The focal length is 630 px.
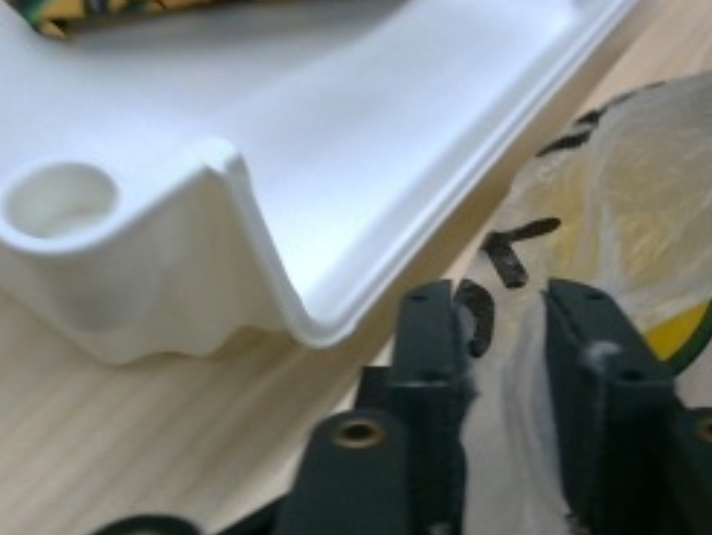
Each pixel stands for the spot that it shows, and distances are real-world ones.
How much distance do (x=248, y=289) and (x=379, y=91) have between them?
125 mm

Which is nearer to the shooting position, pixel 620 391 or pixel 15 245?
pixel 620 391

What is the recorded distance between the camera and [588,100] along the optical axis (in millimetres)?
251

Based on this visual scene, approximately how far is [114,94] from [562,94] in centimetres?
16.7

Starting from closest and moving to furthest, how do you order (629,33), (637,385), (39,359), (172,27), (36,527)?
(637,385) < (36,527) < (39,359) < (172,27) < (629,33)

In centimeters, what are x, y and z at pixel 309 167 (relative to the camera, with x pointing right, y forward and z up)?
(-1.5, 21.7, 3.3)

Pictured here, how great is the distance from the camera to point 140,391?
6.69 inches

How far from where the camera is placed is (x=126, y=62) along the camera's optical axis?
240 millimetres

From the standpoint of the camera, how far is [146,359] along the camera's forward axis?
0.575 ft

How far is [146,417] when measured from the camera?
0.544 ft

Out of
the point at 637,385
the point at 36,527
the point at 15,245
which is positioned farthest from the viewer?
the point at 36,527

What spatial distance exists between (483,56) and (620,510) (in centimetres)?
22.3

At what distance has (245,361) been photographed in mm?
176

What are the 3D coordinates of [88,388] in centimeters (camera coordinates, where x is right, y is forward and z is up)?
(-6.7, 17.0, -3.1)

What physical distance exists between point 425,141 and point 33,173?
14.7cm

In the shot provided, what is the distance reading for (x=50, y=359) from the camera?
17.4cm

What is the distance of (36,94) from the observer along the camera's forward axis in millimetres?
227

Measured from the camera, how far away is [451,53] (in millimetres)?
259

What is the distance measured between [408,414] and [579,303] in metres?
0.03

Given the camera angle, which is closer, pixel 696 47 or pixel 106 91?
pixel 106 91

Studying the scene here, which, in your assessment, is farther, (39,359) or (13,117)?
(13,117)

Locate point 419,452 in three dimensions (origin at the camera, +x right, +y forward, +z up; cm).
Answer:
(0.8, 7.6, -2.3)

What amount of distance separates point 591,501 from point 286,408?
10.8 cm
